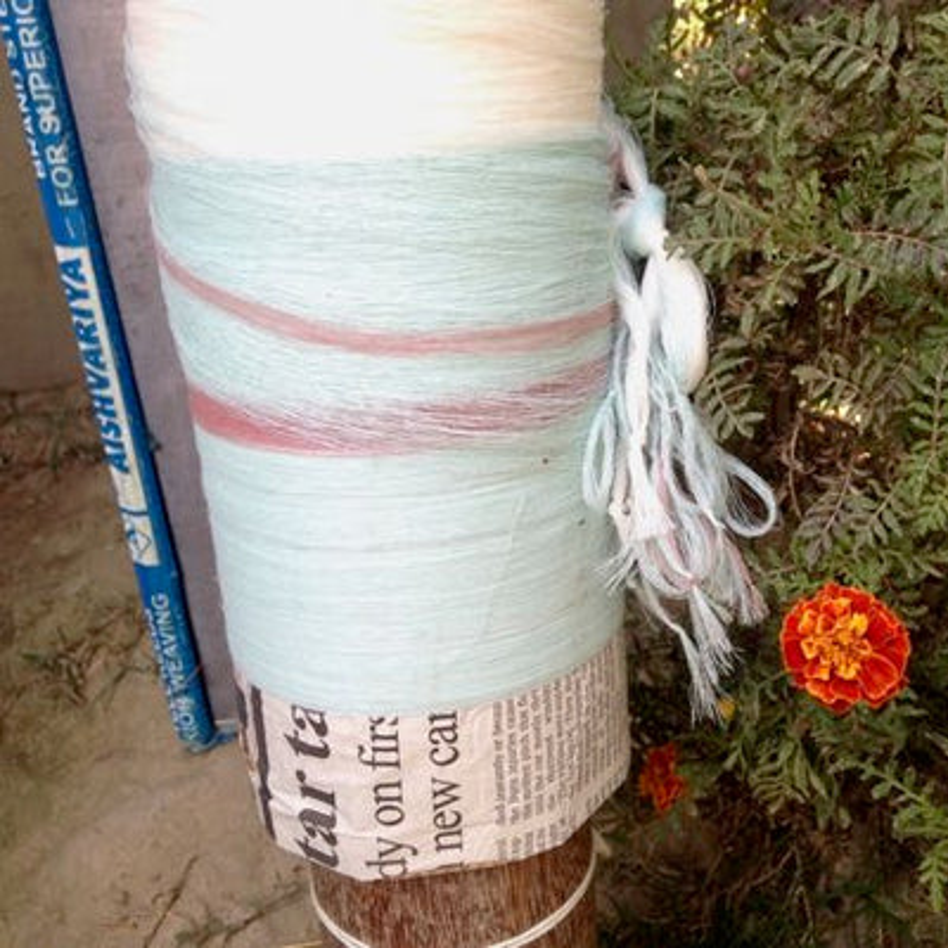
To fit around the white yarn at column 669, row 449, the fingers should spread 4 cm.
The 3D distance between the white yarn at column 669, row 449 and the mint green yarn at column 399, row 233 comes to 12 cm.
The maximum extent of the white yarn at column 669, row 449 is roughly 19 cm.
